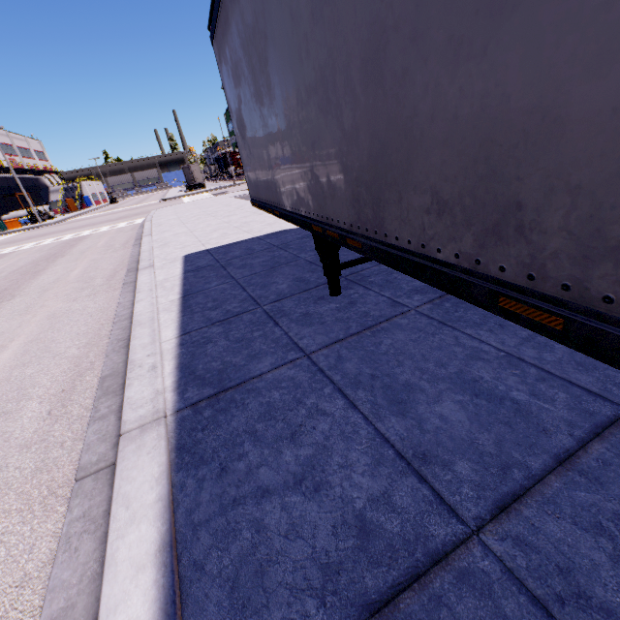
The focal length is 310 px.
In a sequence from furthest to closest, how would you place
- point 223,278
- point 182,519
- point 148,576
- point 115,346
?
point 223,278 → point 115,346 → point 182,519 → point 148,576

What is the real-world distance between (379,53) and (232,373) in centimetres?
245

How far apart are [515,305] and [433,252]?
511 millimetres

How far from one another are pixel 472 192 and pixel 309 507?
5.51 ft

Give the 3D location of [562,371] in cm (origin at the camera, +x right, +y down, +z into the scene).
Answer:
(173, 42, 213)

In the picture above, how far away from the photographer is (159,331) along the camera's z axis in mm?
3844

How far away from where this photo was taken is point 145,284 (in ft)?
18.9

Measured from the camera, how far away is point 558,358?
7.35 ft

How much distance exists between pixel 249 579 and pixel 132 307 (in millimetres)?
5076

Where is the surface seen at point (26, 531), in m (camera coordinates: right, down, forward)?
(-1.89, 1.47, 2.06)

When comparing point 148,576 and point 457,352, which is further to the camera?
point 457,352

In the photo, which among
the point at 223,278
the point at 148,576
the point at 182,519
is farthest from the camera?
the point at 223,278

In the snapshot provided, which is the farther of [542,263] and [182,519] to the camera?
[182,519]

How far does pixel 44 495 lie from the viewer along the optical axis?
2.29m

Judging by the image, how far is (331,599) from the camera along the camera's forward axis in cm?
126

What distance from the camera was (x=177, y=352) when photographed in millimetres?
3312

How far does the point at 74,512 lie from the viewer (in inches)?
80.4

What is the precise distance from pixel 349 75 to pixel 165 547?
273 cm

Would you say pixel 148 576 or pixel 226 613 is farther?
pixel 148 576

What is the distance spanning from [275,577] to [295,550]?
131mm

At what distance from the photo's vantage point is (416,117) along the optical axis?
1421 millimetres

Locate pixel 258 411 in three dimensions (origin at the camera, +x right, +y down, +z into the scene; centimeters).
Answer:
(-39, 75, 230)

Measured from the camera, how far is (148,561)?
4.89 ft
